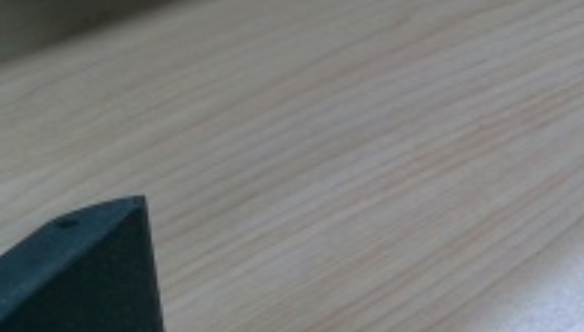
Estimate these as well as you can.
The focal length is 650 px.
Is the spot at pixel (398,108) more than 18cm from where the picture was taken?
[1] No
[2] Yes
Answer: [2]
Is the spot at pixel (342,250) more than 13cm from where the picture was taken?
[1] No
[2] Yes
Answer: [2]
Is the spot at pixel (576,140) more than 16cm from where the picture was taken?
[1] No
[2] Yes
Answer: [2]
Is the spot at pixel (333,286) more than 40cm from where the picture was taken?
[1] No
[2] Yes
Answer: [1]
